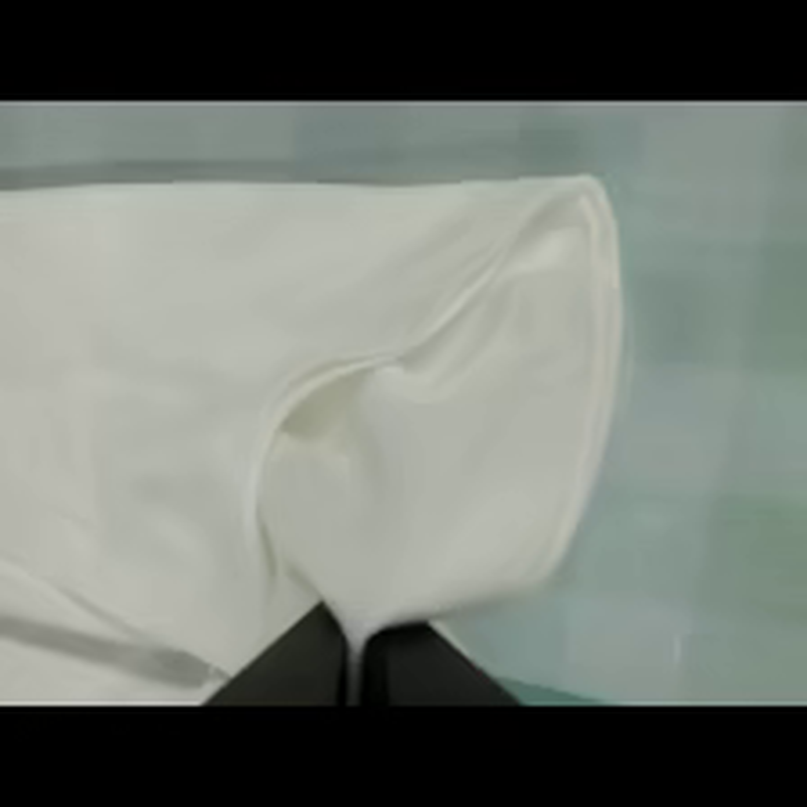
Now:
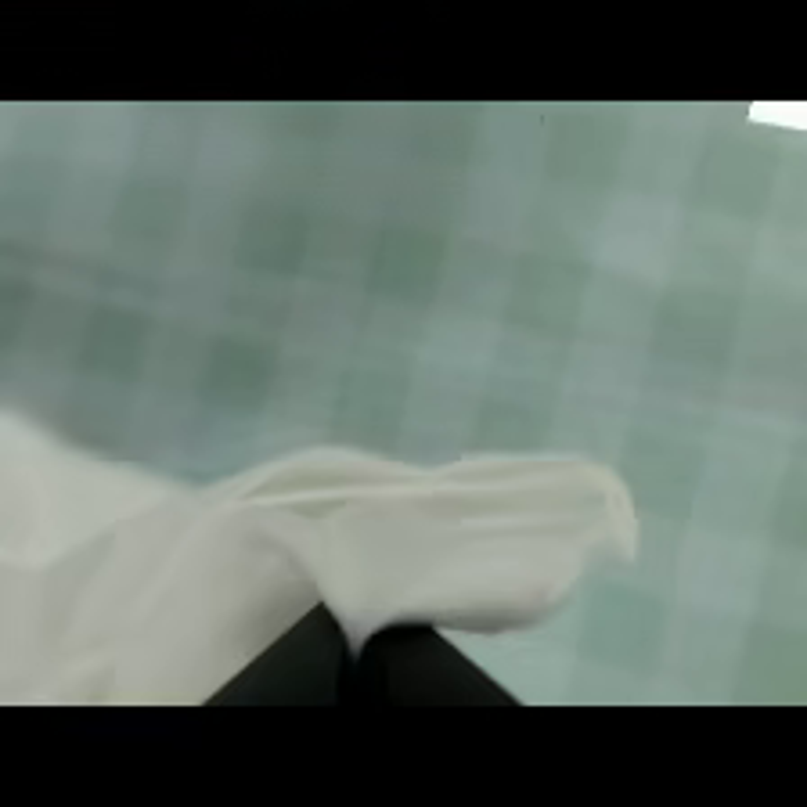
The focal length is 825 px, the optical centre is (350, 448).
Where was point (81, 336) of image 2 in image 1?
out of view
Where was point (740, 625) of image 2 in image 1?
out of view
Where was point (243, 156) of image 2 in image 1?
out of view
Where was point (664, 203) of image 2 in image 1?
out of view
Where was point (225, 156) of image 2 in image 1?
out of view
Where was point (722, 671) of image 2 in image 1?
out of view
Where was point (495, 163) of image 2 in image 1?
out of view
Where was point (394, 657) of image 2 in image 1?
on the gripper
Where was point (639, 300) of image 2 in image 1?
out of view
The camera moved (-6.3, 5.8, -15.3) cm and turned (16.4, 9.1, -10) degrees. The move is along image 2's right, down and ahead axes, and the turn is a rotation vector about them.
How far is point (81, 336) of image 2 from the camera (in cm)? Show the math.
Match in image 1: out of view, so can't triangulate
Estimated depth ≈ 48.6 cm
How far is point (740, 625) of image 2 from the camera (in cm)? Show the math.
Match in image 1: out of view, so can't triangulate
Estimated depth ≈ 41.4 cm
